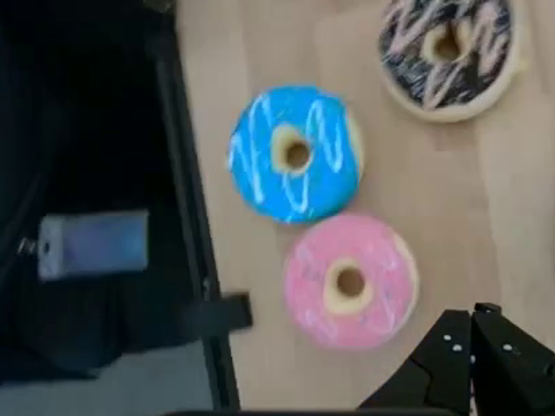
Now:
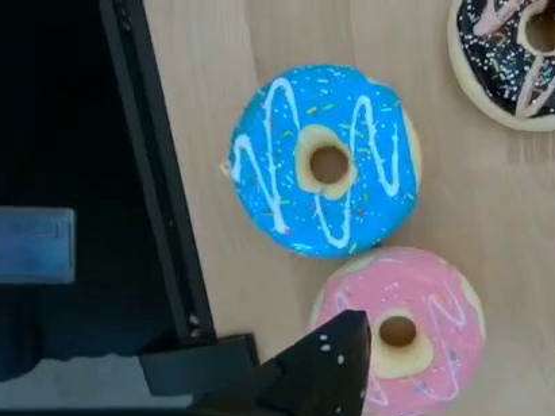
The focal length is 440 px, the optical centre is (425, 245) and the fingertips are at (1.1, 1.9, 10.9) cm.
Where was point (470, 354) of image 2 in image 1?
[401, 292]
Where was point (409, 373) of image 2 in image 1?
[355, 310]
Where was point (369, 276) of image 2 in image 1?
[323, 233]
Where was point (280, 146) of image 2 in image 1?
[260, 141]
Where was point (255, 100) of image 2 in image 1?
[245, 111]
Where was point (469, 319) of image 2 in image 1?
[398, 264]
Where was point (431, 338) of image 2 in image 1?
[370, 281]
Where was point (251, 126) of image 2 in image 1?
[241, 128]
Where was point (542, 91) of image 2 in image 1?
[440, 87]
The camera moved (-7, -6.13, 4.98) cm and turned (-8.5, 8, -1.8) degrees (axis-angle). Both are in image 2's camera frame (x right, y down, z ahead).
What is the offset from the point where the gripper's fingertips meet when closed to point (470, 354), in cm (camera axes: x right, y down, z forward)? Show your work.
In image 1: (401, 292)
Lens distortion: small
Without the rotation = (401, 292) rotated by (8.5, -8, 1.8) degrees = (338, 225)
Parallax in x = 338 - 470 = -132 px
Pixels from centre = 338 - 425 = -87 px
Depth = (focal length * move right - pixels from centre * move ahead) / parallax = (440 * (-7) - (-87) * 4.98) / (-132) = (-3080 - (-433.26)) / (-132) = -2646.74 / (-132) = 20.1 cm
Right of the camera = (x - centre x) * depth / focal length = (470 - 425) * 20.1 / 440 = 2.1 cm
Down from the camera = (y - centre y) * depth / focal length = (354 - 245) * 20.1 / 440 = 5.0 cm
From the fingertips = (right, down, depth) - fingertips = (2.1, 5.0, 20.1) - (1.1, 1.9, 10.9) = (1.0, 3.1, 9.2) cm
Would the fingertips close on that exact spot? no
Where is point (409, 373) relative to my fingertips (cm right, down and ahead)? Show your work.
In image 1: (355, 310)
Lens distortion: small
Without the rotation = (355, 310) rotated by (8.5, -8, 1.8) degrees = (290, 242)
Parallax in y = 242 - 373 = -131 px
Pixels from centre = 242 - 245 = -3 px
Depth = (focal length * move down - pixels from centre * move ahead) / parallax = (440 * (-6.13) - (-3) * 4.98) / (-131) = (-2697.2 - (-14.94)) / (-131) = -2682.26 / (-131) = 20.5 cm
Right of the camera = (x - centre x) * depth / focal length = (409 - 425) * 20.5 / 440 = -0.7 cm
Down from the camera = (y - centre y) * depth / focal length = (373 - 245) * 20.5 / 440 = 6.0 cm
From the fingertips = (right, down, depth) - fingertips = (-0.7, 6.0, 20.5) - (1.1, 1.9, 10.9) = (-1.8, 4.1, 9.6) cm
Would the fingertips close on that exact spot? no
